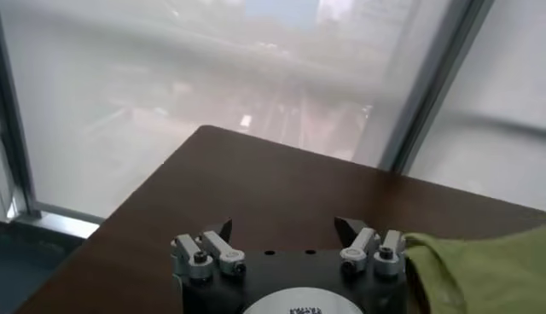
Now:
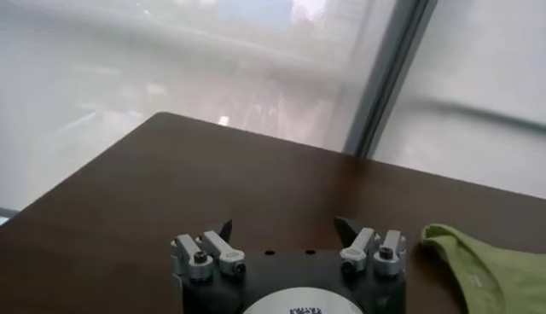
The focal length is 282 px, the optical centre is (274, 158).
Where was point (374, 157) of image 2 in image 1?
[409, 174]
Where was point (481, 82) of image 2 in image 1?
[532, 101]
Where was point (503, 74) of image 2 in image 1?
out of view
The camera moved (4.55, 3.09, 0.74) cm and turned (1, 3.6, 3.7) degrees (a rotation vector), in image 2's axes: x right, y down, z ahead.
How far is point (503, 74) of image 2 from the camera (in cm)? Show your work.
Match in image 1: out of view, so can't triangulate
Depth ≈ 73.1 cm
